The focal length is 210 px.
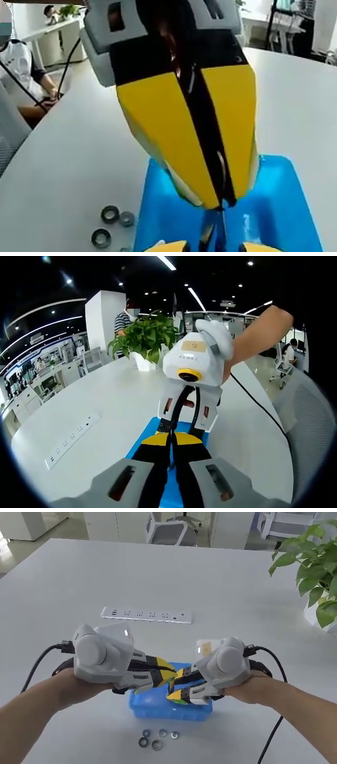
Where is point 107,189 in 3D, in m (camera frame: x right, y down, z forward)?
(-0.068, 0.065, 0.209)

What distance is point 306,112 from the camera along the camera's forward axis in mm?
319

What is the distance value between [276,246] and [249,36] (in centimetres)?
297.6

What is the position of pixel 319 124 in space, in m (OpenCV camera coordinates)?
(0.257, -0.010, 0.289)

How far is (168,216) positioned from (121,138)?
0.440 ft

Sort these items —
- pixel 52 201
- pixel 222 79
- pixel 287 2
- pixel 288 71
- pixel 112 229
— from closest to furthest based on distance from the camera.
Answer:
pixel 222 79, pixel 112 229, pixel 52 201, pixel 288 71, pixel 287 2

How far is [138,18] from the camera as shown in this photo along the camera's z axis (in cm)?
8.3

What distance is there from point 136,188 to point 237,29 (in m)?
0.178

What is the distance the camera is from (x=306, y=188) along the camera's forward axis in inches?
7.38

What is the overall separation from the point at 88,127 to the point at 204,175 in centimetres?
28.0

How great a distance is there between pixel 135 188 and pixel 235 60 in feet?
0.565

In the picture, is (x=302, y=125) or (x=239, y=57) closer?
(x=239, y=57)

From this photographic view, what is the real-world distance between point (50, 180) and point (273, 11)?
189.1cm

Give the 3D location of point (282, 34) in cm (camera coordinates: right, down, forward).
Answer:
(114.4, -102.8, 182.9)

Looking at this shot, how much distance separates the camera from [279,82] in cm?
42.1

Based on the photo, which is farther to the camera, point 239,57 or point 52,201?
point 52,201

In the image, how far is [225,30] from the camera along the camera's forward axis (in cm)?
8.2

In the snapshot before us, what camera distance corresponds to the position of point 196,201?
60 mm

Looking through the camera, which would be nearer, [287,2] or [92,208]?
[92,208]

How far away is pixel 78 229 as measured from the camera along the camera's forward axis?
0.170m

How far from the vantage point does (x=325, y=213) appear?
157 mm

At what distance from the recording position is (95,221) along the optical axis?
0.178 m

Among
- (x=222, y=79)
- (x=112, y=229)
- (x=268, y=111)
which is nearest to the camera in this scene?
(x=222, y=79)
